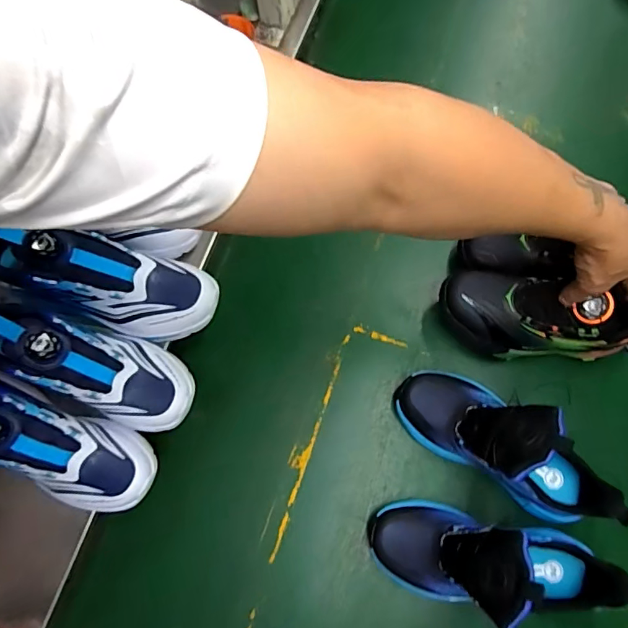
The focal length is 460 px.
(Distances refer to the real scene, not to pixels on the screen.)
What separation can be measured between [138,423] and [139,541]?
163 mm

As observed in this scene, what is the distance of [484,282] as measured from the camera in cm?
53.1

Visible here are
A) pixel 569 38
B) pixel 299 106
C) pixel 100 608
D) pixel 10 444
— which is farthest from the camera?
pixel 569 38

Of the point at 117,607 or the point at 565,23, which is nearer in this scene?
the point at 117,607

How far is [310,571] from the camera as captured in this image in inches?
20.48

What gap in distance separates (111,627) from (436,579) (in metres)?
0.366

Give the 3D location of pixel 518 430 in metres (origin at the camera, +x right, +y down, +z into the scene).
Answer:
(0.202, 0.115, 0.425)

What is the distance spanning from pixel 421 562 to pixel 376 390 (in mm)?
205

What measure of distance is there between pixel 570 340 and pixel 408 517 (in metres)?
0.272

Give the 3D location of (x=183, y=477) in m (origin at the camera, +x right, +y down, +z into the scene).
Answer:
(-0.165, 0.212, 0.597)

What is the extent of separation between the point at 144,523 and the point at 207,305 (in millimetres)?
281

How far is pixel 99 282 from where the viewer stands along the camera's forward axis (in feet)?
1.713

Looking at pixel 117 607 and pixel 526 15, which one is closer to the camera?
pixel 117 607

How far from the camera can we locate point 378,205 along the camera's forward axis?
266 millimetres

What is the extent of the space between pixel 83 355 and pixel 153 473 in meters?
0.144

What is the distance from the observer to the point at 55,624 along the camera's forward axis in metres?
0.516

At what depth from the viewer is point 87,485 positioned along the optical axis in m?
0.486

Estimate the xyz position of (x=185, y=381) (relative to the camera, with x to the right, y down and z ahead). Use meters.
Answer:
(-0.143, 0.079, 0.535)

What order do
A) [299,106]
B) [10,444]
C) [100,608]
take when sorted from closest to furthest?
1. [299,106]
2. [10,444]
3. [100,608]

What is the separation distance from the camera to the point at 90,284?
520 mm

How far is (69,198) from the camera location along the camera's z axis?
0.199 metres

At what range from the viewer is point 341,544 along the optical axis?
52.3 centimetres

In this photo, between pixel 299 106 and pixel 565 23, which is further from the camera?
pixel 565 23
